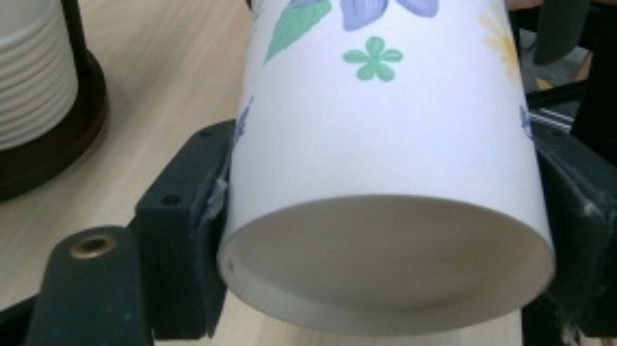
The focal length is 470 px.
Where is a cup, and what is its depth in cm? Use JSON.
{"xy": [386, 241], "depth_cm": 6.3}
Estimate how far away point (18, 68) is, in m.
0.170
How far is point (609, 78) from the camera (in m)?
0.397
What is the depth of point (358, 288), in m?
0.077
